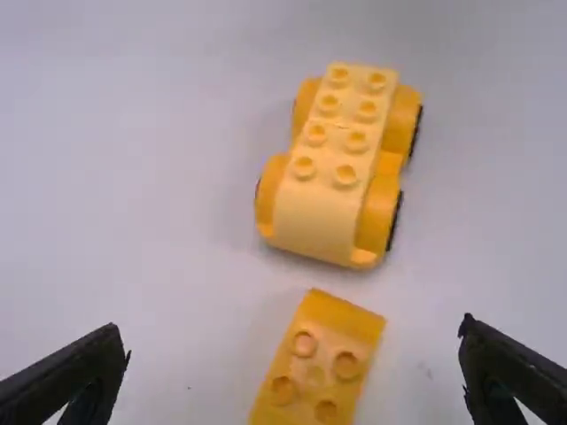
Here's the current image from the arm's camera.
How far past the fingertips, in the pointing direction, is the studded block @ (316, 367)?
0.015 m.
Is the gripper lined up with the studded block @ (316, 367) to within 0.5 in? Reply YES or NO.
NO.
